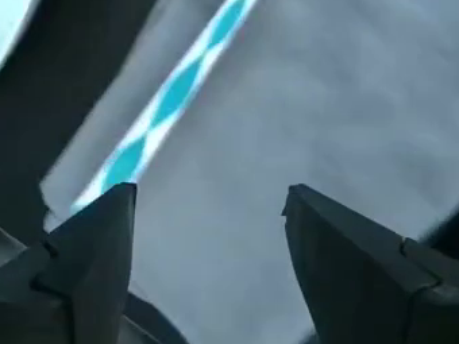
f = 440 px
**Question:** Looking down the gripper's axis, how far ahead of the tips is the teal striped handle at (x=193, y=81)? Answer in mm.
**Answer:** 60 millimeters

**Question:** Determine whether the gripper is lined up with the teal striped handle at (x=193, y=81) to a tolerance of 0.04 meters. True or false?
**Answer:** True

